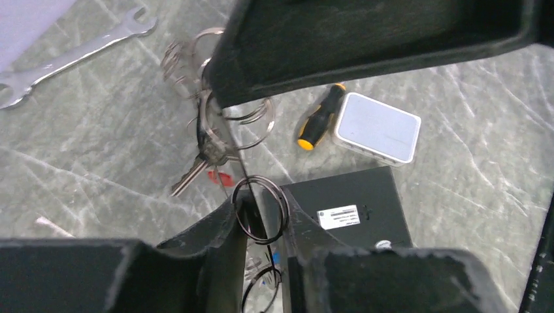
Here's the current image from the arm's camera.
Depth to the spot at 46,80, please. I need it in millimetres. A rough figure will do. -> Roughly 355 mm
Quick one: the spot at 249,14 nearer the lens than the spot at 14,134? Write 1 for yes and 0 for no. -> 1
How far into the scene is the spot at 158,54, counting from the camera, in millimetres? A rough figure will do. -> Roughly 380 mm
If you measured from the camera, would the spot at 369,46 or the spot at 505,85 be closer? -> The spot at 369,46
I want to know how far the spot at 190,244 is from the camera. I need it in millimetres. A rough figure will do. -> Roughly 75 mm
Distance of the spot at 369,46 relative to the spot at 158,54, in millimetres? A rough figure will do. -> Roughly 377 mm
